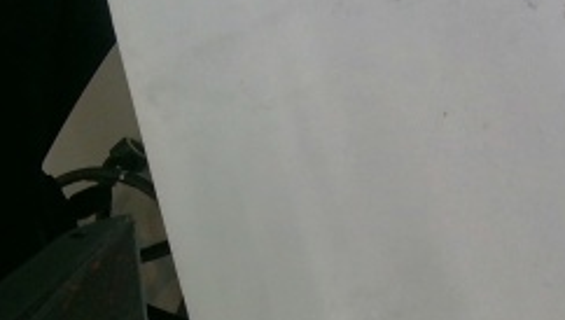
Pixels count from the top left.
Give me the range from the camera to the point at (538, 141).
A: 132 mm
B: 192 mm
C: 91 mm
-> B
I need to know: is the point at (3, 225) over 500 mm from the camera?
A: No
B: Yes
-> A
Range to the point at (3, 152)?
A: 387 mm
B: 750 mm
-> A
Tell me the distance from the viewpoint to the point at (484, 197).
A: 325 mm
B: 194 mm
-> B
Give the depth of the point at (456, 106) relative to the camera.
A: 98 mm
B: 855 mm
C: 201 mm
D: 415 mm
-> C
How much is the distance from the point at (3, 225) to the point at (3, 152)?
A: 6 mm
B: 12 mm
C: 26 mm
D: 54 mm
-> D
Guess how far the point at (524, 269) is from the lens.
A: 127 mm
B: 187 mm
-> B
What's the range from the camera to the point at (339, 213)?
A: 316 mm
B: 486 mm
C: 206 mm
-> C
